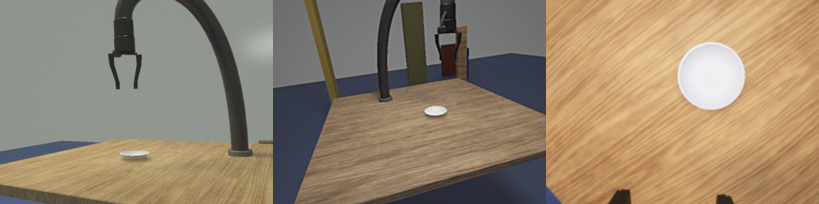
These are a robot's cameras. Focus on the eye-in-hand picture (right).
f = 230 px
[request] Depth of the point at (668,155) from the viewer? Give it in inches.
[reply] 16.1 inches.
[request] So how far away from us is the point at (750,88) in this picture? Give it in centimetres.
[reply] 38.7 centimetres.
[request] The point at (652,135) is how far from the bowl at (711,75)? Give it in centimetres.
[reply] 14.9 centimetres.
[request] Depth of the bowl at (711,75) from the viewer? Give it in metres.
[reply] 0.379 metres.
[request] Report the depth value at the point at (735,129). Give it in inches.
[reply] 15.8 inches.
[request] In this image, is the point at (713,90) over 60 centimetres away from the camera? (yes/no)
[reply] No.
